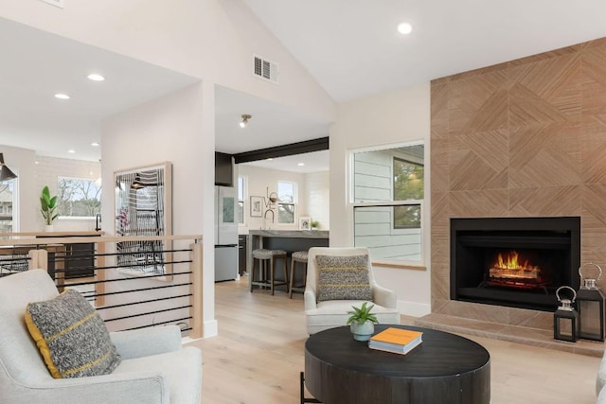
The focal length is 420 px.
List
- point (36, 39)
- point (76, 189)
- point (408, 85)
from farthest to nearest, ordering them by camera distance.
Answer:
point (76, 189)
point (408, 85)
point (36, 39)

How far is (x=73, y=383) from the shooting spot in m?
1.56

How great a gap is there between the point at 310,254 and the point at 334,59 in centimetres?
232

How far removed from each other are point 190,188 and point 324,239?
2852 millimetres

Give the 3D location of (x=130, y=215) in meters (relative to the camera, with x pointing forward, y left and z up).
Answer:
(5.10, 2.08, -0.16)

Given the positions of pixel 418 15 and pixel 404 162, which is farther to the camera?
pixel 404 162

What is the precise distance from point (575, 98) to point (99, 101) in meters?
5.04

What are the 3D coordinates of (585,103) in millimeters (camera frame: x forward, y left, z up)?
(3959, -2642, 921)

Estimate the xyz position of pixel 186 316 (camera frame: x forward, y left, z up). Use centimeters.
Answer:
(430, 119, -116)

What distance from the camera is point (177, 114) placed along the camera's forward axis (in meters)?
4.47

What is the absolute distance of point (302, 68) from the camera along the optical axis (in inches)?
205

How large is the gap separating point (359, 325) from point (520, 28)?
3.23 m

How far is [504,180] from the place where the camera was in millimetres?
4379

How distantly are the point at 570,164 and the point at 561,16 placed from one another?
1333 millimetres

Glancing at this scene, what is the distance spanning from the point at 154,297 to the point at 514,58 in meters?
4.65

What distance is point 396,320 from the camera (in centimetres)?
353

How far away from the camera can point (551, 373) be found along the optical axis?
3127 millimetres

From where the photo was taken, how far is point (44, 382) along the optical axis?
1.56 metres

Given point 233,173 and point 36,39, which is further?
point 233,173

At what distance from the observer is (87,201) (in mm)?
9250

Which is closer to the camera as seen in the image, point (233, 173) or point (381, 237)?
point (381, 237)

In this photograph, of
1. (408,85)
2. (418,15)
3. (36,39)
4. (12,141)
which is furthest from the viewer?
(12,141)

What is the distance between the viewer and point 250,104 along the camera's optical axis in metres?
4.90
